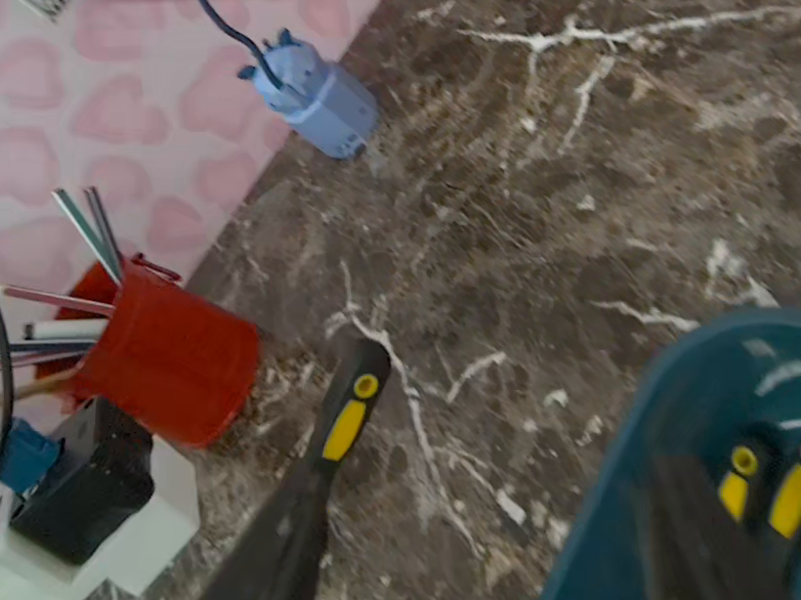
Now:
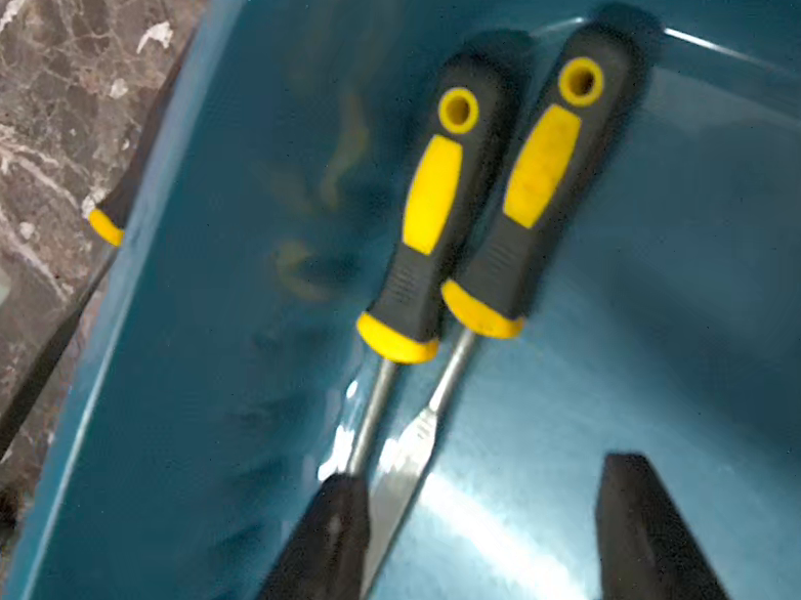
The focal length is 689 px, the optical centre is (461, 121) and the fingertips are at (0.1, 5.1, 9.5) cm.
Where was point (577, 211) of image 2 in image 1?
out of view
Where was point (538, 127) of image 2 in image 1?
[789, 476]
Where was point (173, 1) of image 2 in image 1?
[569, 378]
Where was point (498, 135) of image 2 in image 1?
[767, 477]
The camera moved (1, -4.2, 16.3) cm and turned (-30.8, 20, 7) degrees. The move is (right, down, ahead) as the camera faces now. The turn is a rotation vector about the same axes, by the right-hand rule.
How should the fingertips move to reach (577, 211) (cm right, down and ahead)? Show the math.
In image 1: out of view, so can't triangulate
Estimated depth: about 13.9 cm
Right of the camera = (x - centre x) * depth / focal length = (577 - 461) * 13.9 / 689 = 2.3 cm
Down from the camera = (y - centre y) * depth / focal length = (211 - 121) * 13.9 / 689 = 1.8 cm
Offset = (right, down, depth) - fingertips = (2.3, 1.8, 13.9) - (0.1, 5.1, 9.5) = (2.2, -3.3, 4.4) cm
Between the fingers? no
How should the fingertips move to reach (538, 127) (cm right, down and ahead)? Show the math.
In image 1: (789, 476)
Lens distortion: small, but non-square pixels can throw off triangulation
Estimated depth: about 13.1 cm
Right of the camera = (x - centre x) * depth / focal length = (538 - 461) * 13.1 / 689 = 1.5 cm
Down from the camera = (y - centre y) * depth / focal length = (127 - 121) * 13.1 / 689 = 0.1 cm
Offset = (right, down, depth) - fingertips = (1.5, 0.1, 13.1) - (0.1, 5.1, 9.5) = (1.4, -5.0, 3.6) cm
Between the fingers? no
